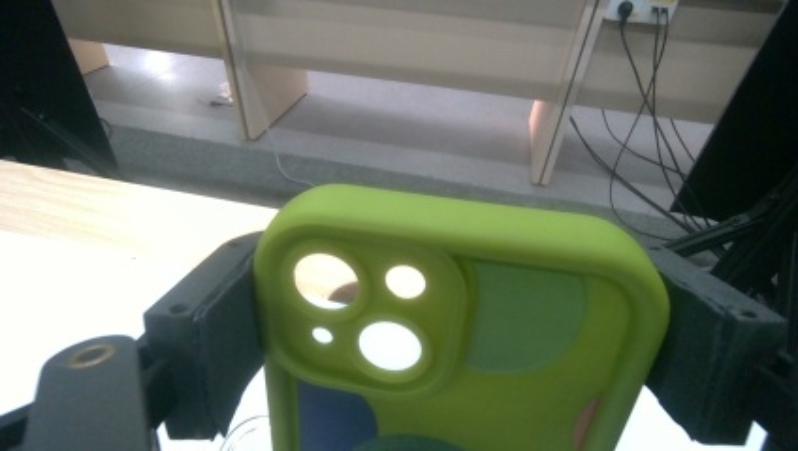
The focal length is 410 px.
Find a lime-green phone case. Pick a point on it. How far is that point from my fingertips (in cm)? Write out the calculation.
Where the fingertips would meet: at (431, 250), depth ≈ 11.2 cm
Lime-green phone case: at (463, 316), depth ≈ 7.7 cm
Forward = object depth - fingertip depth = 7.7 - 11.2 = -3.5 cm
Right of the fingertips ≈ 0.3 cm
Down from the fingertips ≈ 1.0 cm
Distance = √(forward² + right² + down²) = √((-3.5)² + 0.3² + 1.0²) = 3.7 cm
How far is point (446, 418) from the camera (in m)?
0.087
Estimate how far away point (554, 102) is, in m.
1.384
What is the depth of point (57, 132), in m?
1.190
